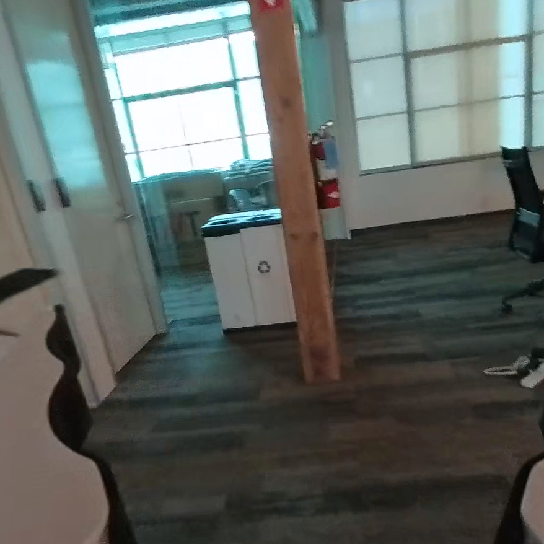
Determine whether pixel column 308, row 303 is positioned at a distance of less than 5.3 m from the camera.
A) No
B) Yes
B
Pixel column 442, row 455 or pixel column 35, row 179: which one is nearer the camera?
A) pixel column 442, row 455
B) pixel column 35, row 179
A
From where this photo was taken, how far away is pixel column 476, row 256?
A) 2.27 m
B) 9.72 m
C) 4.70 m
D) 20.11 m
C
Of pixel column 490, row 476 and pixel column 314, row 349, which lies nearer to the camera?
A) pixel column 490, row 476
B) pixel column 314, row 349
A
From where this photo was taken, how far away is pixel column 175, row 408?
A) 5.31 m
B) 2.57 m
B
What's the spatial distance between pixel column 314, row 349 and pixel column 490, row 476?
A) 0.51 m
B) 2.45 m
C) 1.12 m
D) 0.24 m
C
